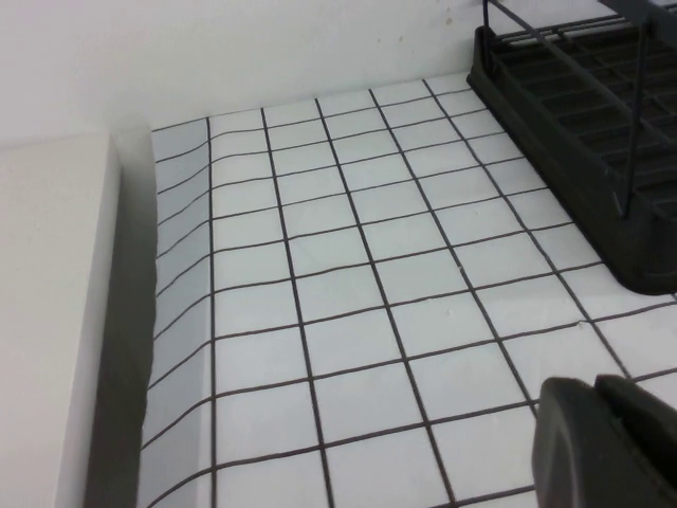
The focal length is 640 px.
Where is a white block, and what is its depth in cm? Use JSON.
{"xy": [48, 319], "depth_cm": 34.9}
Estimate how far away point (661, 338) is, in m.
0.306
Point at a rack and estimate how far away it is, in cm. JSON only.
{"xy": [592, 137], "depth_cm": 42.4}
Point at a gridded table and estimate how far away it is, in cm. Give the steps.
Position in the image: (349, 276)
Edge pixels: (158, 291), (627, 291)
Size in the image = 627 - 158 = 469 px
Real size ≈ 25.3 cm
Depth = focal length · real size / size in the image = 640 · 25.3 / 469 = 34.5 cm
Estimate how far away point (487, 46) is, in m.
0.510
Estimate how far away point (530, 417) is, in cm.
27.8
